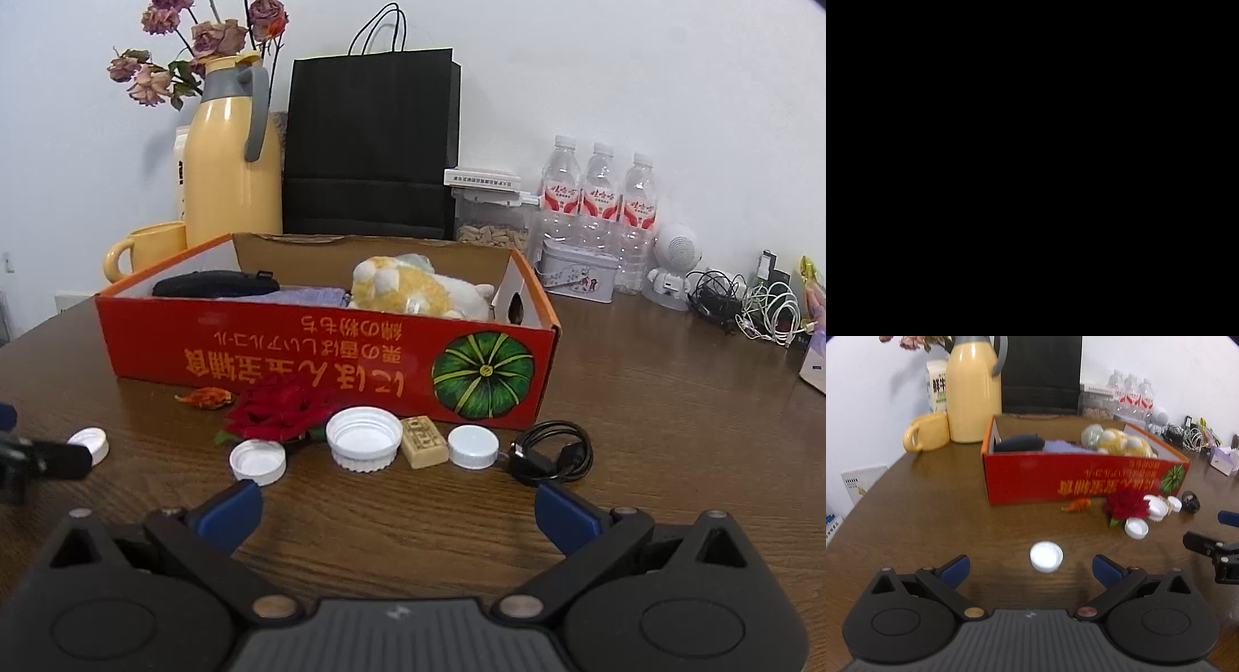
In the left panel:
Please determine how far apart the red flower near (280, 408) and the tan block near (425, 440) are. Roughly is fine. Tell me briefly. ~0.08m
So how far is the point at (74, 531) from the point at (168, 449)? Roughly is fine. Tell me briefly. Roughly 0.17m.
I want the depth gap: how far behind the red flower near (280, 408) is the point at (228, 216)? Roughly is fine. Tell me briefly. 0.28m farther.
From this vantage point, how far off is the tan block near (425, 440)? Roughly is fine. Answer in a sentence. Its depth is about 0.22m.
